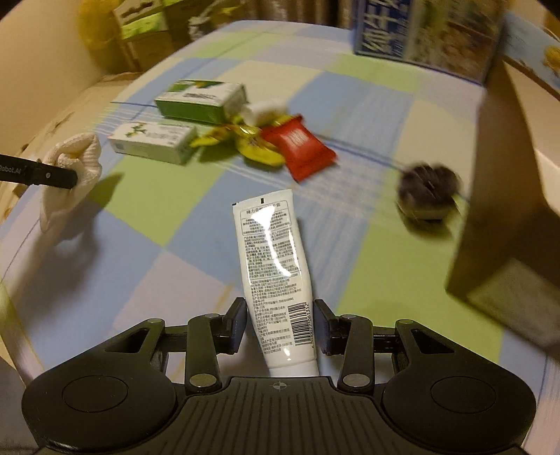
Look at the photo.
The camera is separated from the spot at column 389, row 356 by 13.7 centimeters.
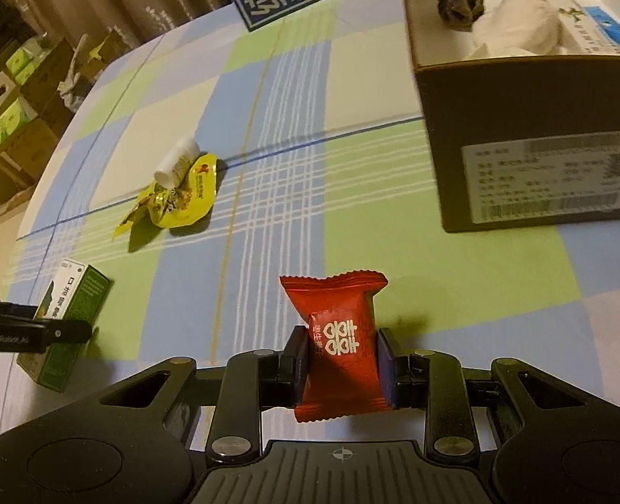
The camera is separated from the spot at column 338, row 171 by 28.2 centimeters.
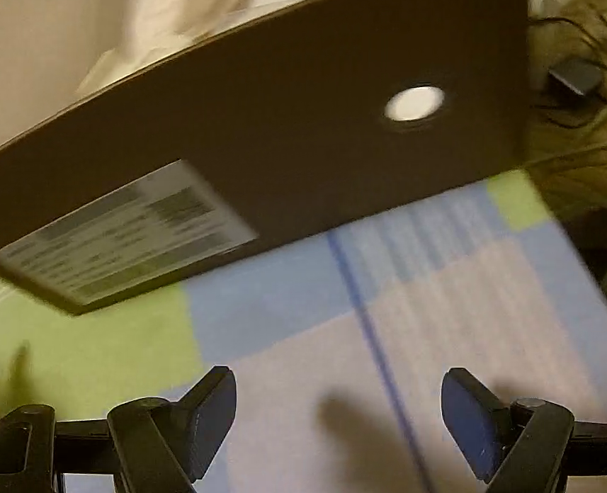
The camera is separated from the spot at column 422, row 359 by 20.5 centimeters.
